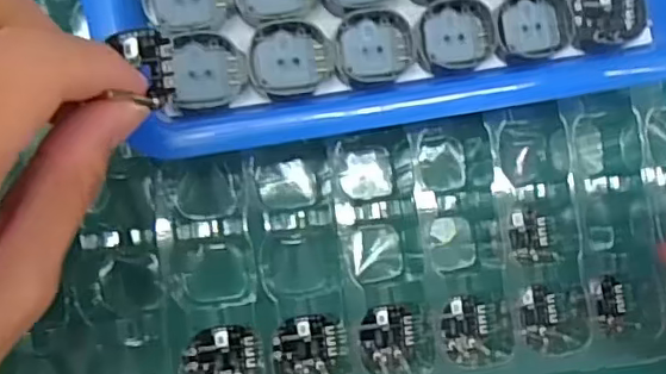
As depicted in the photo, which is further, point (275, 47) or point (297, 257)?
point (297, 257)

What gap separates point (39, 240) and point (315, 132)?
0.395 feet

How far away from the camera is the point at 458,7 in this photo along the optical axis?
248 mm

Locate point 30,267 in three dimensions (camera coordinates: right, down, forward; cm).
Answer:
(-6.7, 1.8, 15.2)

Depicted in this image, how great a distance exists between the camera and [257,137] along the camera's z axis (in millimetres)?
248

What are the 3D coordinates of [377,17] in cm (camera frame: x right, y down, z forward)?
(1.6, -6.0, 24.4)

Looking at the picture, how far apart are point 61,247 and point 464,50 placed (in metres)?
0.157

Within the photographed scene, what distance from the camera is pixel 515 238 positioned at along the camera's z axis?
28.0 cm

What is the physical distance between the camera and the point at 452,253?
278 mm

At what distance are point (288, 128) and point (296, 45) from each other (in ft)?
0.099

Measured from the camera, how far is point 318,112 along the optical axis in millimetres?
252

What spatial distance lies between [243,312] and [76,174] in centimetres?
11.4

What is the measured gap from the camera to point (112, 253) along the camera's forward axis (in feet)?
0.845

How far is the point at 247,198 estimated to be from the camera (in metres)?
0.268

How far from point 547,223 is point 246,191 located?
0.411 feet

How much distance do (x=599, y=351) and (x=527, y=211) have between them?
0.207 ft

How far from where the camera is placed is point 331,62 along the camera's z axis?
24.2 centimetres

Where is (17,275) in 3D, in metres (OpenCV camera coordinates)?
(-0.068, 0.019, 0.149)

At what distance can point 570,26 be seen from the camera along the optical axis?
0.833 ft
